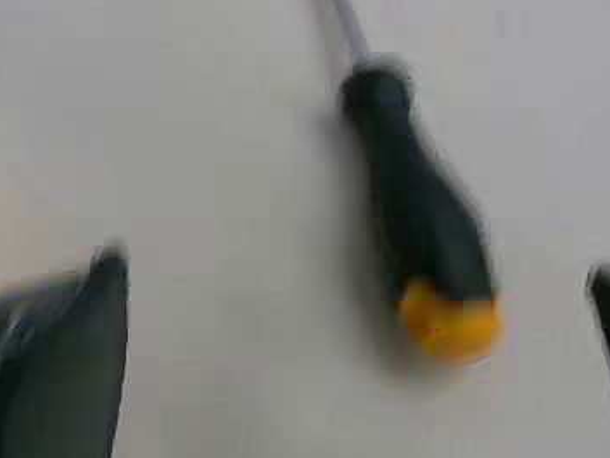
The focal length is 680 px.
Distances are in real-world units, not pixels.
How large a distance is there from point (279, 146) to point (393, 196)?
0.035m

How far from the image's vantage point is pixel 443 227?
0.159 m

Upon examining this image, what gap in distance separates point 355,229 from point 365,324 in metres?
0.026

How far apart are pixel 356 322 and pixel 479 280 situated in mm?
29

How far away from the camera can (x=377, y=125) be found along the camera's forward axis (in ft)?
0.594

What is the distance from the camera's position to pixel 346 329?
0.504 feet

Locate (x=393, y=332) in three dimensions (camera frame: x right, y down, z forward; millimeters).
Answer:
(20, 24, 153)

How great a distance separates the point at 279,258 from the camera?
0.164 metres

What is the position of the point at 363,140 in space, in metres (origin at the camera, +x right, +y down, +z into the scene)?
(0.015, -0.023, 0.182)

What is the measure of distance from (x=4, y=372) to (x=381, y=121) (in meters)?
0.135

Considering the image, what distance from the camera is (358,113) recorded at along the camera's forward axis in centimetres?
18.6

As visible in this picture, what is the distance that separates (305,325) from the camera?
0.153 meters

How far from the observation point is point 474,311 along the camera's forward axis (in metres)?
0.149

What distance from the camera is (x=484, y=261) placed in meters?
0.156

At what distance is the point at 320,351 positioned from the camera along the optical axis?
150 mm

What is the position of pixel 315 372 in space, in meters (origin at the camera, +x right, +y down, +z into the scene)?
(0.002, 0.031, 0.146)
